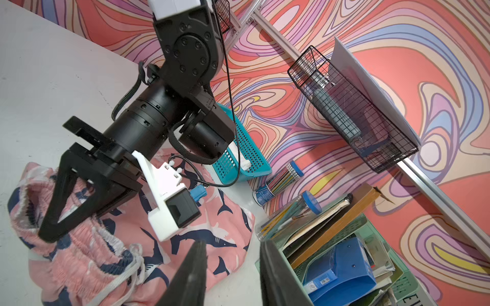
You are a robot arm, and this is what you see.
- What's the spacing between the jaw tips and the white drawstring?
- About 15.4 cm
